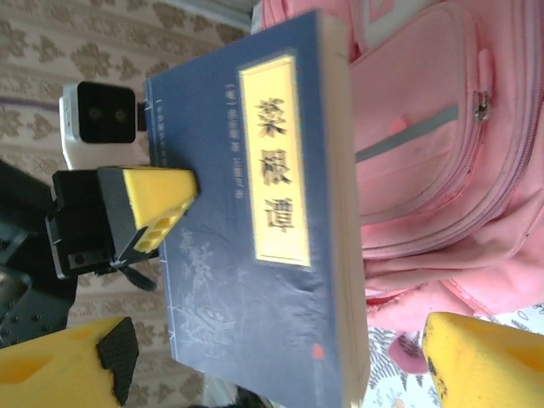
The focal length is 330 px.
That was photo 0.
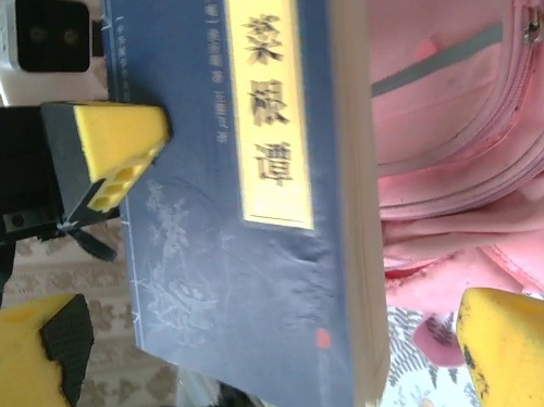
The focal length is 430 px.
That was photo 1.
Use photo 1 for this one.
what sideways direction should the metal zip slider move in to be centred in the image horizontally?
Left.

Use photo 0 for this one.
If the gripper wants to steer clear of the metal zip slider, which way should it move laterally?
Left.

